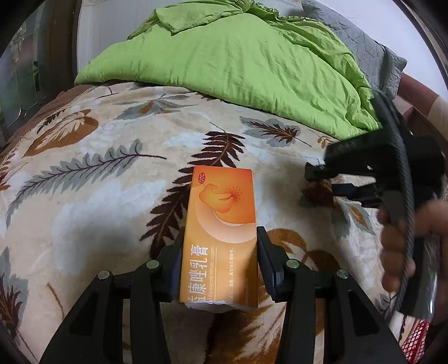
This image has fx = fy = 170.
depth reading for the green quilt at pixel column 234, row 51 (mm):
358
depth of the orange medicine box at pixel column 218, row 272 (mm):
86
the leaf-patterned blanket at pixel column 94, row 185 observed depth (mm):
146
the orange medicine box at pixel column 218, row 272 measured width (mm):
43
